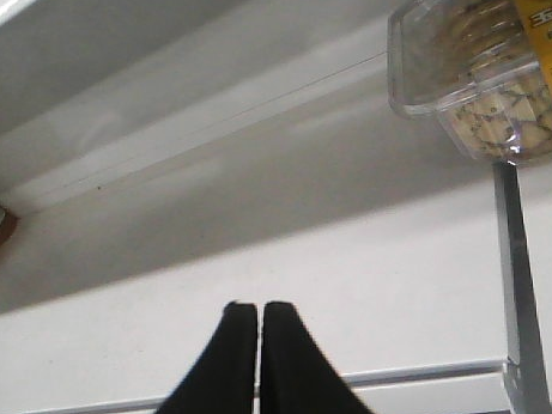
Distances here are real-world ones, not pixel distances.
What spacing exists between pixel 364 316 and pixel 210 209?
0.27 metres

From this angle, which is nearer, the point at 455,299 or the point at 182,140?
the point at 455,299

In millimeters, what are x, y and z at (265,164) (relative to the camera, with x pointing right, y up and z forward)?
(-11, 45, 612)

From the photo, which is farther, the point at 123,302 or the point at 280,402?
the point at 123,302

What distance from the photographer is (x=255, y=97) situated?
0.65m

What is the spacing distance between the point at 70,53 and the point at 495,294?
0.52 meters

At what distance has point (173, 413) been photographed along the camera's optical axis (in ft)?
0.25

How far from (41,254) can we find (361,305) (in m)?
0.54

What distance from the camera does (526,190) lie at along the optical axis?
1.265ft

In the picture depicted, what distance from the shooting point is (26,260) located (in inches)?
31.40

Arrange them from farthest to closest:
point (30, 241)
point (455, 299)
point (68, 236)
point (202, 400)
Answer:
point (30, 241) > point (68, 236) > point (455, 299) > point (202, 400)

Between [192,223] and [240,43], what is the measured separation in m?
0.19

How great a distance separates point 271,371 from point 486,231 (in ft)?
1.06

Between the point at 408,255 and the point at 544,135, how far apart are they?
0.12m

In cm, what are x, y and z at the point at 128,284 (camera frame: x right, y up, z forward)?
(-15.1, -7.9, 60.2)

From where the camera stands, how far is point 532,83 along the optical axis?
0.34 meters

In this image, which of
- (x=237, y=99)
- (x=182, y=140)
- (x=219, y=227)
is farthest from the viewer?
(x=182, y=140)

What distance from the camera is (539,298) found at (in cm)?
32.6

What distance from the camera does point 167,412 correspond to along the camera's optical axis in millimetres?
77

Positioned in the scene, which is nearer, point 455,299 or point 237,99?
point 455,299

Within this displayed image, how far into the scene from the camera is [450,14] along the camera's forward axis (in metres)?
0.42

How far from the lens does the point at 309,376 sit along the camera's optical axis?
8.7 centimetres

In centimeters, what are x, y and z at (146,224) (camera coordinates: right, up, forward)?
(-14.9, -2.0, 67.5)
